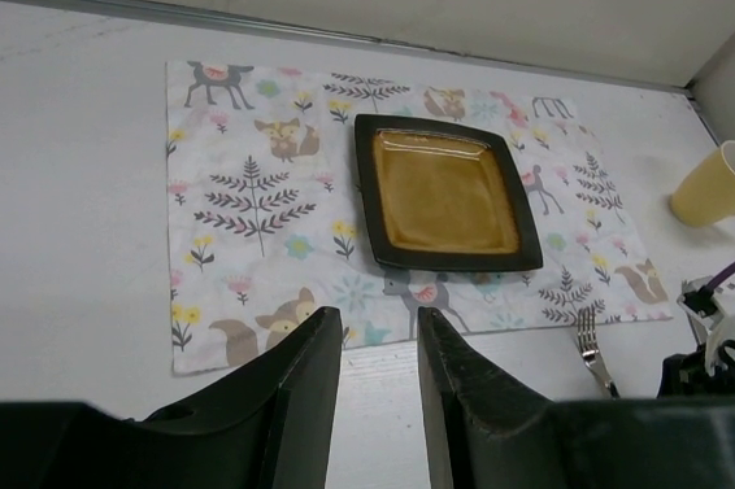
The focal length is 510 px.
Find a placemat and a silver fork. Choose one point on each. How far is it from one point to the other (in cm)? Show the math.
Placemat: at (269, 245), depth ≈ 47.9 cm
Silver fork: at (587, 331), depth ≈ 54.9 cm
Gap across the image ≈ 33.9 cm
Depth gap = 54.9 - 47.9 = 7.0 cm
Distance = √(gap across the image² + depth gap²) = √(33.9² + 7.0²) = 34.6 cm
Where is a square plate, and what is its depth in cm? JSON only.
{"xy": [446, 201], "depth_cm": 57.1}
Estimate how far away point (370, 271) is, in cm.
50.0
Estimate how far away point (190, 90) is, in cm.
54.6
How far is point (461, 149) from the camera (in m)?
0.614
